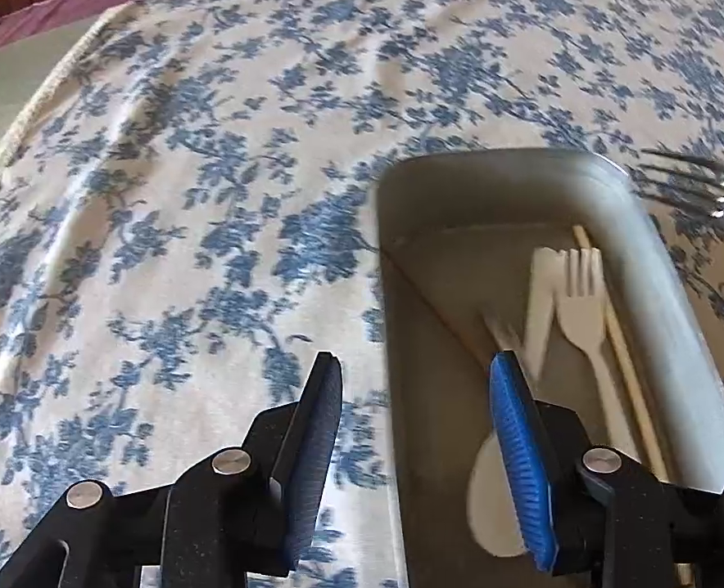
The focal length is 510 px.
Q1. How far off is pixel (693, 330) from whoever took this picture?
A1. Looks like 6.4in.

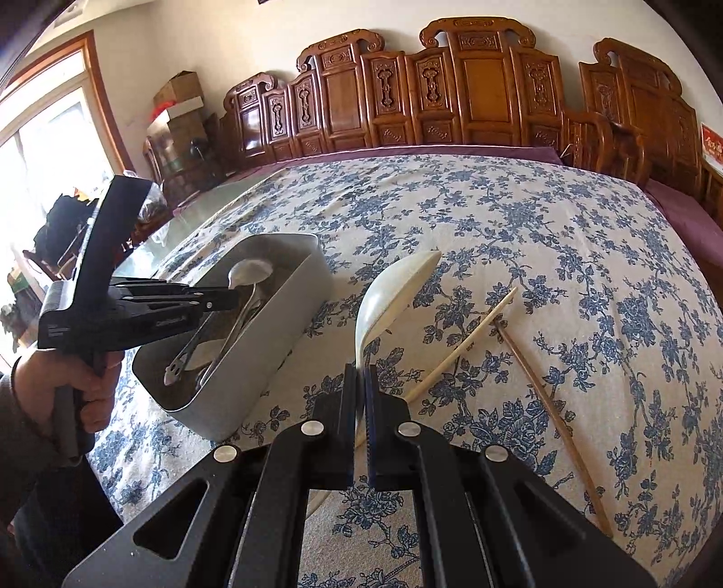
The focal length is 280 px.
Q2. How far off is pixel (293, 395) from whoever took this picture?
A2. Looks like 8.0in.

